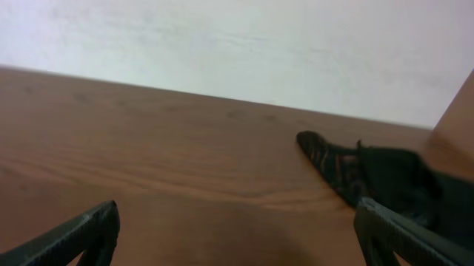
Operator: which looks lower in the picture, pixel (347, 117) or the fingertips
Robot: The fingertips are lower in the picture.
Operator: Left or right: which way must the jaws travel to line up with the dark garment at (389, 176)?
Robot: Going by the photo, right.
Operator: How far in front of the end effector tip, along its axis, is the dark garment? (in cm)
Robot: Approx. 24.7 cm.
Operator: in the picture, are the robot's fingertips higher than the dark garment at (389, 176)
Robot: No.
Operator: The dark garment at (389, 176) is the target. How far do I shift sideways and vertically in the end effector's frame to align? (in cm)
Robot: The gripper should go 24.5 cm to the right and 15.2 cm down.
